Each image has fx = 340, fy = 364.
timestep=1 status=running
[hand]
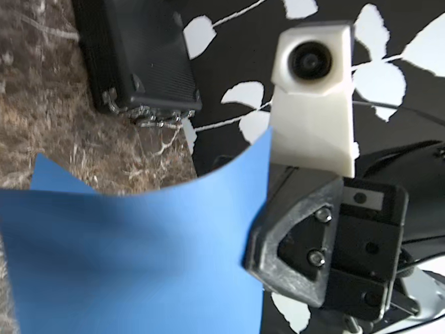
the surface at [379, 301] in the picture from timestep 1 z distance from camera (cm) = 18.9
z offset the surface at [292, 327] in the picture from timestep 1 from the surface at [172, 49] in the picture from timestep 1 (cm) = 27.5
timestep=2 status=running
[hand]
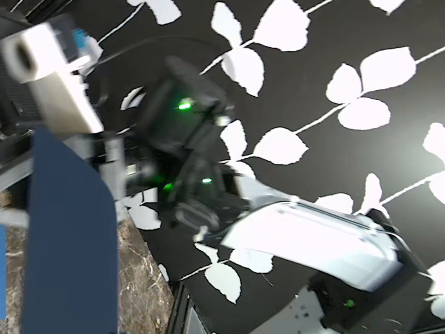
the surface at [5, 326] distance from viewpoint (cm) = 34.5
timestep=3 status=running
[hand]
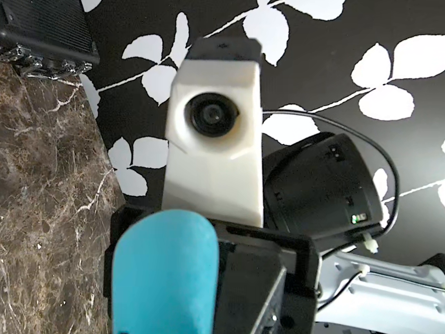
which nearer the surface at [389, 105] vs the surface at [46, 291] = surface at [46, 291]
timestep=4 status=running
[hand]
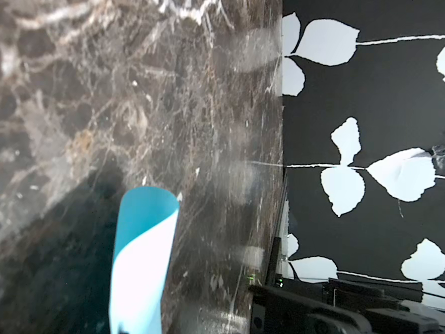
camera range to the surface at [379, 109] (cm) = 70.6
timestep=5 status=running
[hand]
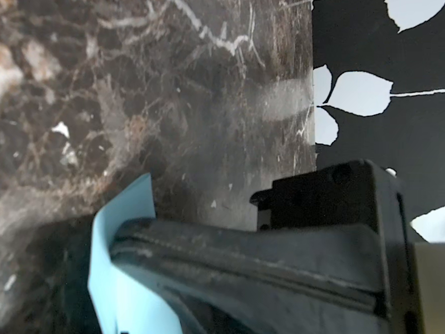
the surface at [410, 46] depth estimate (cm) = 66.2
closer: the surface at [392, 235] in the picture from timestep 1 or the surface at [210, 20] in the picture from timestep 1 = surface at [392, 235] in the picture from timestep 1
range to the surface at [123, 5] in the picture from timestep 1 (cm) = 47.1
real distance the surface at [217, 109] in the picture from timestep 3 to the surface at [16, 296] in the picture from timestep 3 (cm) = 32.3
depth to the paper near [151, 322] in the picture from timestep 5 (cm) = 10.9
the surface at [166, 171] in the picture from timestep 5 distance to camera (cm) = 13.1
